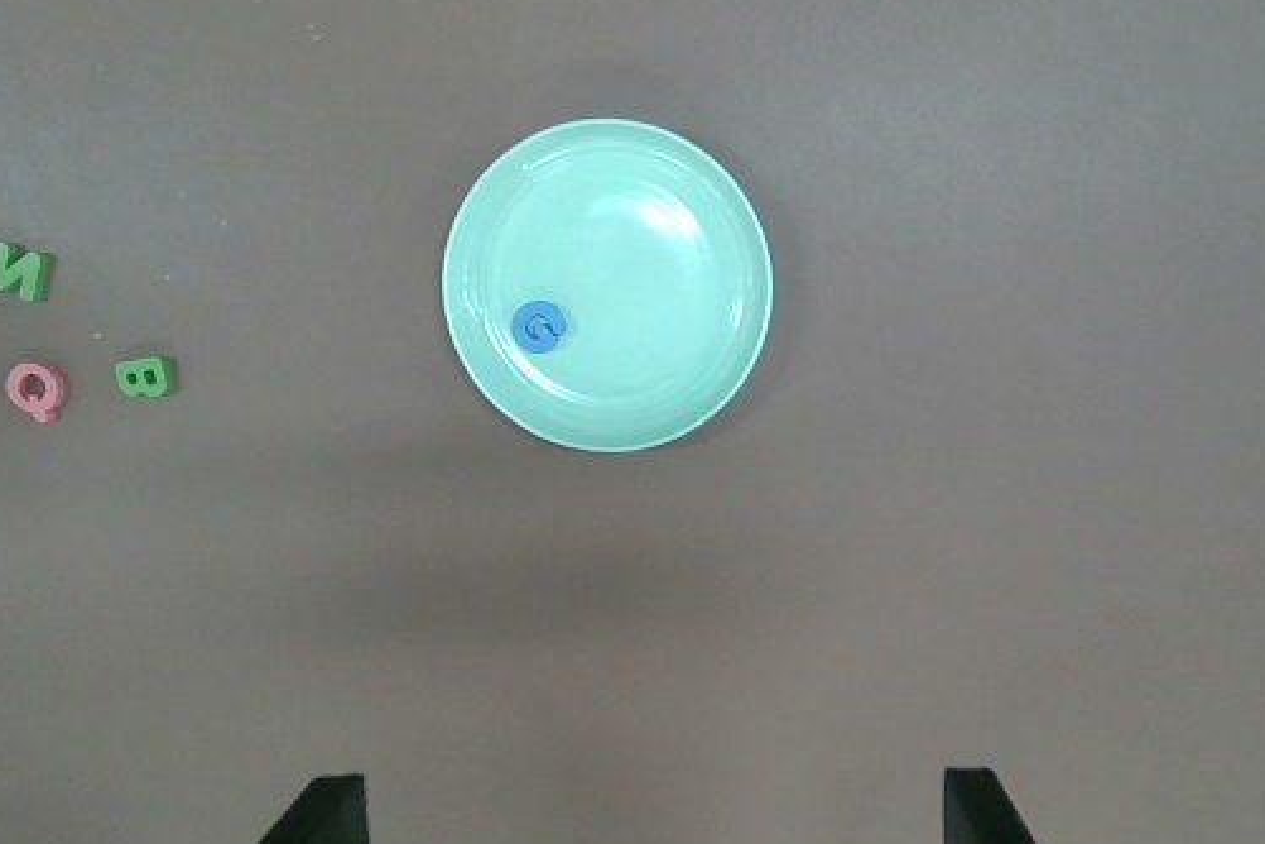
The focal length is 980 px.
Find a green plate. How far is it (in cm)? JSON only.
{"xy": [604, 281], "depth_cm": 60.5}
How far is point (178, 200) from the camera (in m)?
0.61
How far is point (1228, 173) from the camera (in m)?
0.59
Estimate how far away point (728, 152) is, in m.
0.59
